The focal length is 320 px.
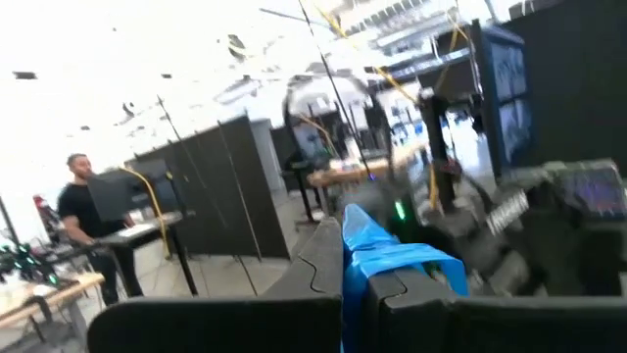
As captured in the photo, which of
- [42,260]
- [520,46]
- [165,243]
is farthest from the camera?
[165,243]

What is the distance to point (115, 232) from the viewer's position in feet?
8.38

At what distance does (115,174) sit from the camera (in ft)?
8.06

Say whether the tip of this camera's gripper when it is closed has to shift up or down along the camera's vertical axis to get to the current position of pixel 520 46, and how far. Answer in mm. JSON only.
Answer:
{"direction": "up", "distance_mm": 508}

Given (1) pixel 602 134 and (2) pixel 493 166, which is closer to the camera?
(2) pixel 493 166

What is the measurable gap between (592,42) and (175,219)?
10.076ft

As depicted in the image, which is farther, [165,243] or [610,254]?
[165,243]

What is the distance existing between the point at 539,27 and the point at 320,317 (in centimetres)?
245.4

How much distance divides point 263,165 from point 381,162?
4.500 feet

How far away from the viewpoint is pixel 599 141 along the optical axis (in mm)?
1886

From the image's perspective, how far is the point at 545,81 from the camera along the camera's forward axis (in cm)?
193.3

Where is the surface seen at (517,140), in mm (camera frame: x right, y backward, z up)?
(611, -952, 117)

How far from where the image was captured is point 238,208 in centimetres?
352.6

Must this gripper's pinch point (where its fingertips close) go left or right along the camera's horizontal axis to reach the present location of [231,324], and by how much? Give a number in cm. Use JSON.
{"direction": "left", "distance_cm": 1.9}

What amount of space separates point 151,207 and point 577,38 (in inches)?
123.86

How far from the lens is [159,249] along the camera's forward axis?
2.91 m

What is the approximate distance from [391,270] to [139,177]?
285.5 cm

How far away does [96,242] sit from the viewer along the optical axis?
2326mm

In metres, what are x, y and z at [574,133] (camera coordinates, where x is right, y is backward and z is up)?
(1.596, -1.932, 0.280)

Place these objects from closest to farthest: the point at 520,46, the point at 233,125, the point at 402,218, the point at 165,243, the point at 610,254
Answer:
the point at 402,218 < the point at 610,254 < the point at 520,46 < the point at 165,243 < the point at 233,125

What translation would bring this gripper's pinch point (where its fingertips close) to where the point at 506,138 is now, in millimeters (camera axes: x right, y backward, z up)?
(507, -742, 129)

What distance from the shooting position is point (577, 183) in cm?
90.2

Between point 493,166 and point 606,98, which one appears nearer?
point 493,166

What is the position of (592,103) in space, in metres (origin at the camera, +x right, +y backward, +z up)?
(1.639, -1.859, 0.450)

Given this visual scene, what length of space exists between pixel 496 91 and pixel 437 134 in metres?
0.23

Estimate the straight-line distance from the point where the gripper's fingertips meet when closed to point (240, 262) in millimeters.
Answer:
3969

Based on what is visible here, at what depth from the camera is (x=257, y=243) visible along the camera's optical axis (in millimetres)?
3551
